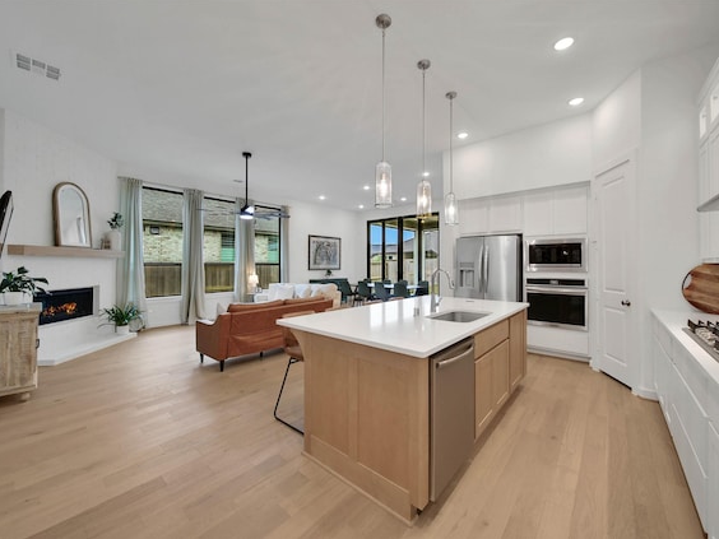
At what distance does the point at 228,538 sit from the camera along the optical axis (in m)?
1.47

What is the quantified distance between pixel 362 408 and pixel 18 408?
10.7 feet

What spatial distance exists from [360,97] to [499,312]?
2.63 metres

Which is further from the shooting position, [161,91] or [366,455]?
[161,91]

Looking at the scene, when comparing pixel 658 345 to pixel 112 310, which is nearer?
pixel 658 345

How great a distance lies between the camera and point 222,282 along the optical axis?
7.29 m

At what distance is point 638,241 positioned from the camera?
2.92 m

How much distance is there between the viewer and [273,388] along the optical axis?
10.6 ft

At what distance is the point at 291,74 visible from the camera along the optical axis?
115 inches

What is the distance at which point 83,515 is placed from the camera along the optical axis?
63.7 inches

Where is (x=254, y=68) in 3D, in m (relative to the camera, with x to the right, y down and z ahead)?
(-0.96, -1.84, 2.80)

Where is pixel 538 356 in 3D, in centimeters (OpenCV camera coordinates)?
(247, 119, 421)

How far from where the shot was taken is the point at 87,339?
191 inches

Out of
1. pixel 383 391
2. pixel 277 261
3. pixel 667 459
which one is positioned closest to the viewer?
pixel 383 391

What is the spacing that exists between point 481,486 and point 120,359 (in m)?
4.58

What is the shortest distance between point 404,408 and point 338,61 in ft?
9.33

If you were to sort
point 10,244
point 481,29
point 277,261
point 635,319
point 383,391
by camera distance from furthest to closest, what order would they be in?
point 277,261
point 10,244
point 635,319
point 481,29
point 383,391

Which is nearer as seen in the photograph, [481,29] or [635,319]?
[481,29]

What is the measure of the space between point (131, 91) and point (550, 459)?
487cm

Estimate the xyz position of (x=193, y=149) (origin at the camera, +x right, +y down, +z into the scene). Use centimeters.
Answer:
(-259, -187, 479)

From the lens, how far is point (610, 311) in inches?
130

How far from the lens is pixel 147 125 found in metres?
3.95

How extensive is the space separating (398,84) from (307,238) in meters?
6.22
